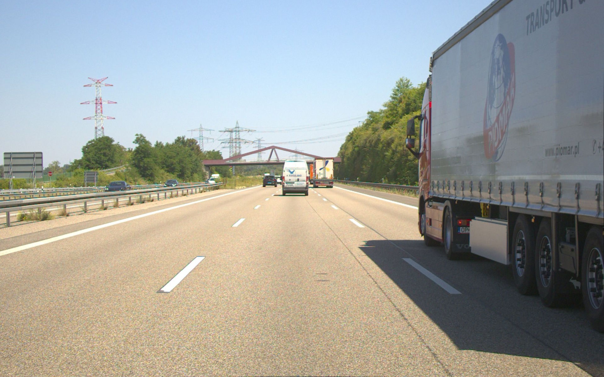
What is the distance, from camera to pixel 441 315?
11946mm

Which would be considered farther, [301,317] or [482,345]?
[301,317]

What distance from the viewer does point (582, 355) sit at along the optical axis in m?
9.30

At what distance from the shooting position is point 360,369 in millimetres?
8550

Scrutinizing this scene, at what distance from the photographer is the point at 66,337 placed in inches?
402

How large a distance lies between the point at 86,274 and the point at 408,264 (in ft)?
18.5

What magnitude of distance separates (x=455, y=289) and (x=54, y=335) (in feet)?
20.5

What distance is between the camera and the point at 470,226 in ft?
60.1

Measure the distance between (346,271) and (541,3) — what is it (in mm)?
5958

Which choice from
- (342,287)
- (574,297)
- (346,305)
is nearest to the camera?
(574,297)

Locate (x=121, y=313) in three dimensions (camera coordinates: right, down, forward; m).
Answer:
(-1.98, 1.42, 11.93)

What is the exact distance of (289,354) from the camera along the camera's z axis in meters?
9.26

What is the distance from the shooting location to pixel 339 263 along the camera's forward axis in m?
18.9

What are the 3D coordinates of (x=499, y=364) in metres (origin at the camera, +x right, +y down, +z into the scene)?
(1.62, 1.46, 8.77)

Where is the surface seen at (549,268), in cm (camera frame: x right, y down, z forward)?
(296, 99, 1279)

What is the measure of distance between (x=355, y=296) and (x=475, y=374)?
17.8 feet

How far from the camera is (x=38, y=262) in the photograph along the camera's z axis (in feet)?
60.8

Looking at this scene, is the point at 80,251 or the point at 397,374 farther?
the point at 80,251

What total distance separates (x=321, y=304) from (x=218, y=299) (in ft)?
4.34

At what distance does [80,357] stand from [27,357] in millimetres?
463

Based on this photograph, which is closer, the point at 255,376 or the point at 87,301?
the point at 255,376

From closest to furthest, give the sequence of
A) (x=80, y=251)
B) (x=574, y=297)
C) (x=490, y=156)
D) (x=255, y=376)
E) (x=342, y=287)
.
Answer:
(x=255, y=376) → (x=574, y=297) → (x=342, y=287) → (x=490, y=156) → (x=80, y=251)

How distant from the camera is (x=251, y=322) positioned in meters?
11.3
